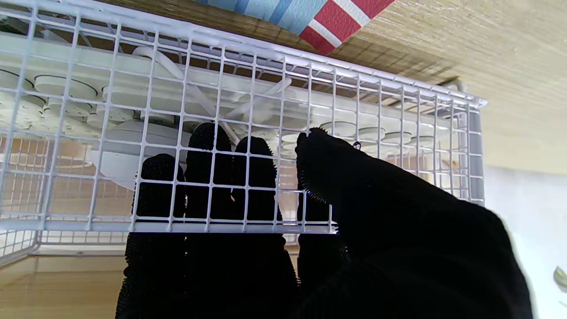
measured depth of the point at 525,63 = 0.149 m
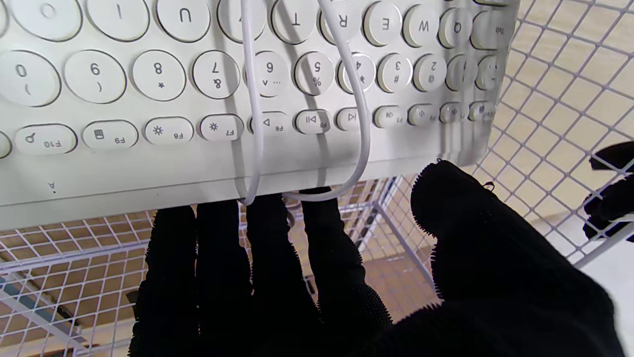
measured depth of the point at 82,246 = 0.195 m
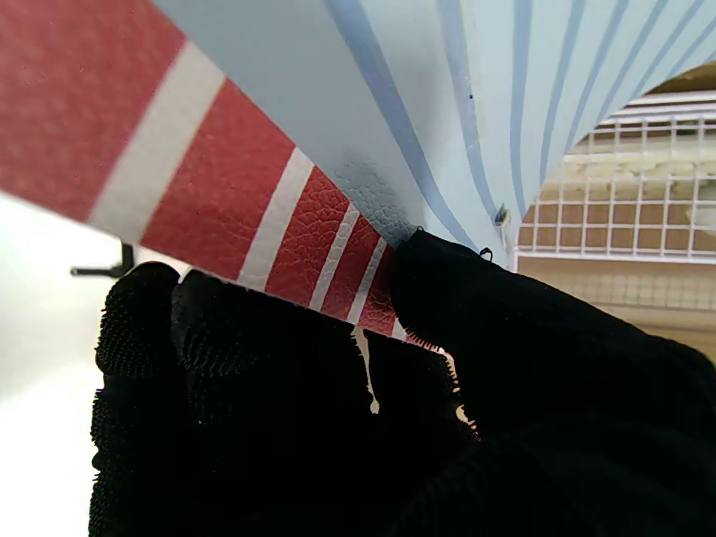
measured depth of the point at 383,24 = 0.085 m
